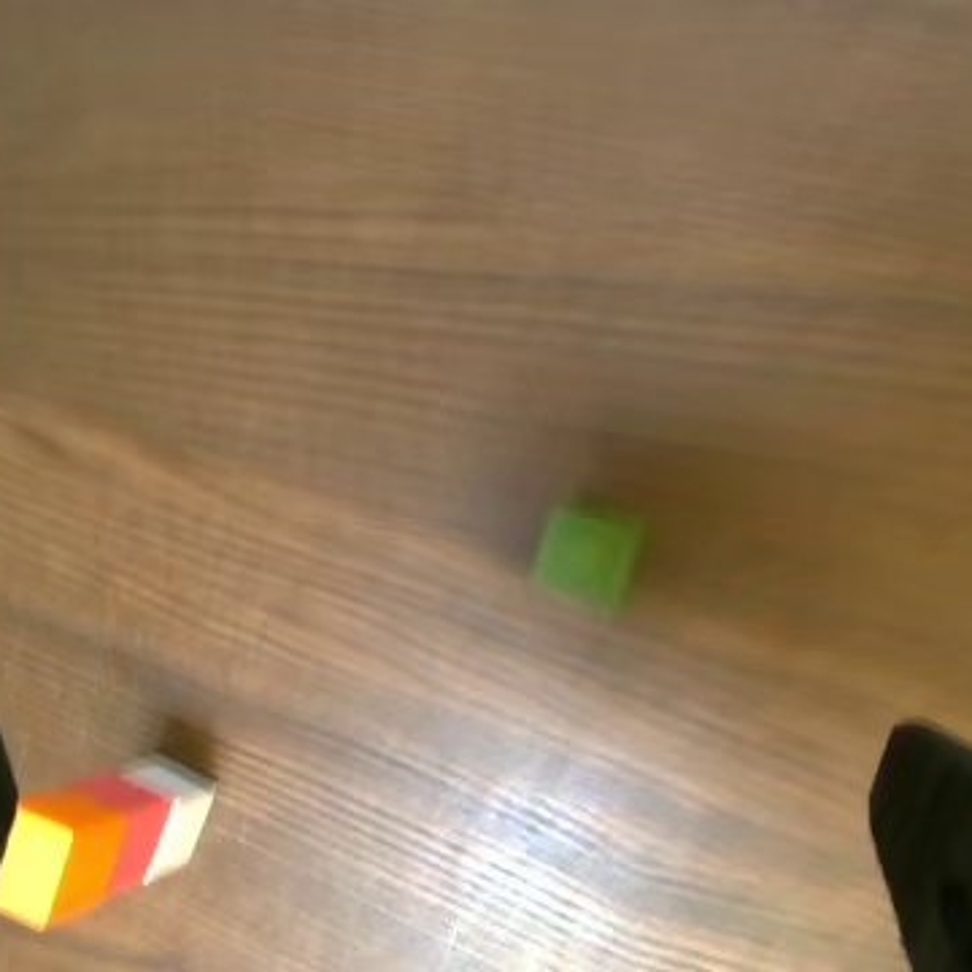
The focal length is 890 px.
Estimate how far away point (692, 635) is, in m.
0.282
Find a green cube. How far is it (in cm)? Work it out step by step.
Pixel: (592, 538)
Edge pixels: (575, 597), (601, 507)
Span in the image = sqrt((601 - 575)**2 + (597 - 507)**2) = 94 px
True span ~ 2.8 cm
Distance from the camera = focal length * true span / span in the image = 890 * 2.8 / 94 = 26.5 cm
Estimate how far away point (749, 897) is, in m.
0.264
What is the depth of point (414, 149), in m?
0.337
